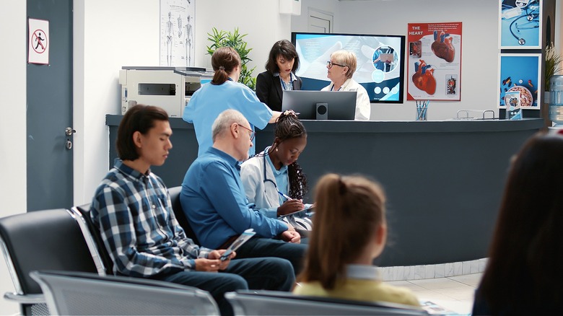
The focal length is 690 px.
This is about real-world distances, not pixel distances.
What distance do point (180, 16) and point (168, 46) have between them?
404 millimetres

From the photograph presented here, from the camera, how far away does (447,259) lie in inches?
198

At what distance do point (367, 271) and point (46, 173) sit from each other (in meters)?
3.74

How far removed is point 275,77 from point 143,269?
301 centimetres

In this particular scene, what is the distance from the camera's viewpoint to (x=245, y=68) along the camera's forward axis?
7.06m

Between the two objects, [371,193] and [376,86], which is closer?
[371,193]

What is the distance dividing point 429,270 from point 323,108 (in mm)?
1392

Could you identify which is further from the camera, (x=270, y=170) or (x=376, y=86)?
(x=376, y=86)

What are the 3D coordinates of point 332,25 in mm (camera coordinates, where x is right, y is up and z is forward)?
(714, 1858, 9719)

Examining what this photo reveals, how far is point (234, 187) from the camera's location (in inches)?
121

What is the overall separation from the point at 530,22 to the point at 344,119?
2.78m

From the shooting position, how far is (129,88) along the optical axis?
533 centimetres

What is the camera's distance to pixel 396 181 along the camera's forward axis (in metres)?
4.85

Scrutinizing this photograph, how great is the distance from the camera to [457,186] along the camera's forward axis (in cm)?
496

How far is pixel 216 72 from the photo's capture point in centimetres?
455

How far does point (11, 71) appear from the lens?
11.6 feet

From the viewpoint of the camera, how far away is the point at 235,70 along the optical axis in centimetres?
466

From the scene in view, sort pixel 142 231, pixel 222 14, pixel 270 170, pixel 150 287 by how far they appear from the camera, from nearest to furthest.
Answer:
pixel 150 287 → pixel 142 231 → pixel 270 170 → pixel 222 14

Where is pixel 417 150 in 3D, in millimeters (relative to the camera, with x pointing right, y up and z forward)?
(957, 53, 4871)

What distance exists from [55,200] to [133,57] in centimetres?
141

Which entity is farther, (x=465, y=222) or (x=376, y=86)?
(x=376, y=86)

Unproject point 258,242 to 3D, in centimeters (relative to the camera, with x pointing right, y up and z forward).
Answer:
(-11, -39, 322)

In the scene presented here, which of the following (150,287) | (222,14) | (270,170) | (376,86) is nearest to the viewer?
(150,287)
